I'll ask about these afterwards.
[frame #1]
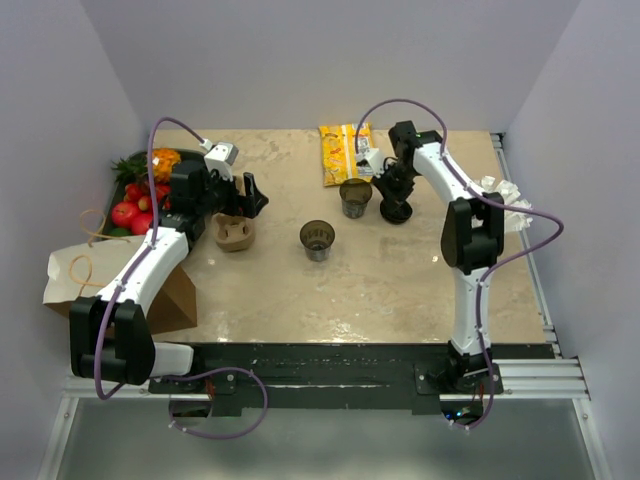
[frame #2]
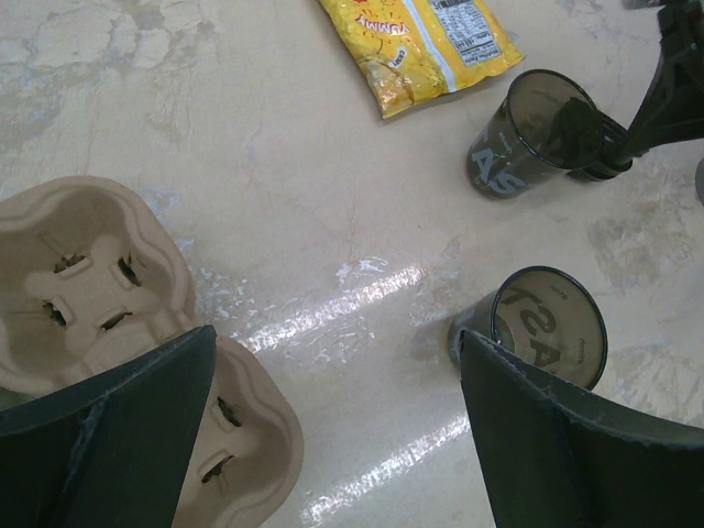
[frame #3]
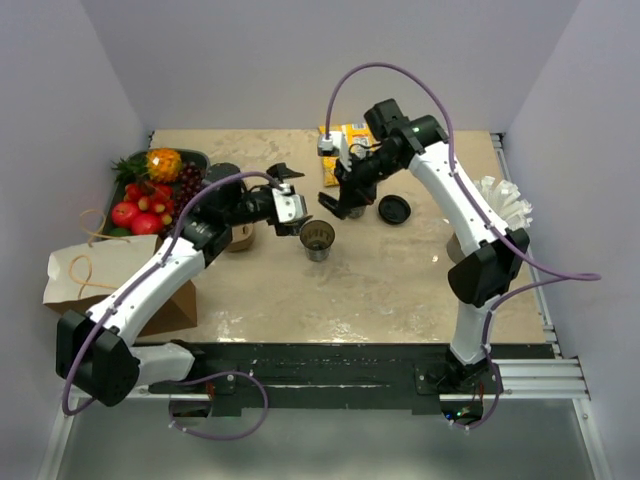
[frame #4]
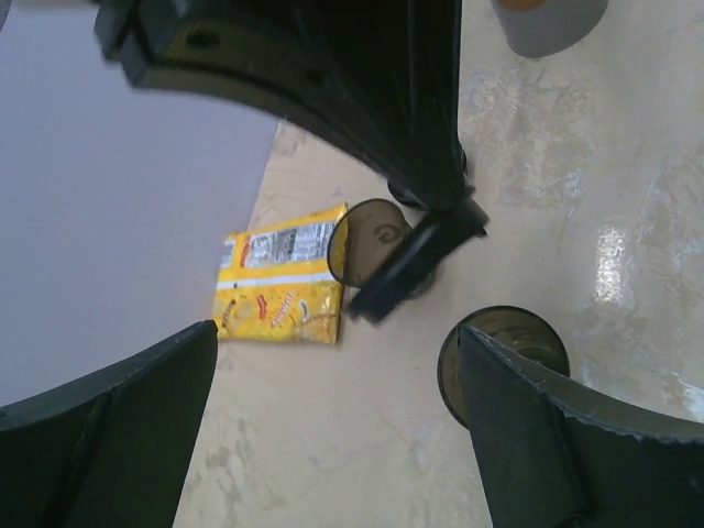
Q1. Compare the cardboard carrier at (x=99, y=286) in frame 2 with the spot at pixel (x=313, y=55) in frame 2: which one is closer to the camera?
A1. Going with the cardboard carrier at (x=99, y=286) in frame 2.

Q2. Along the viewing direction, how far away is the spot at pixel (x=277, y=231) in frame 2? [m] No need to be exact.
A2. It's about 0.34m away.

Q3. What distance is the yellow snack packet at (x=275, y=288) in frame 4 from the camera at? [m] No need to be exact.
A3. About 0.55m from the camera.

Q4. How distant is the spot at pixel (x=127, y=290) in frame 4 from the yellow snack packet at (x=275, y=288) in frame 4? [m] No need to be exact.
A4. Around 0.19m, point to point.

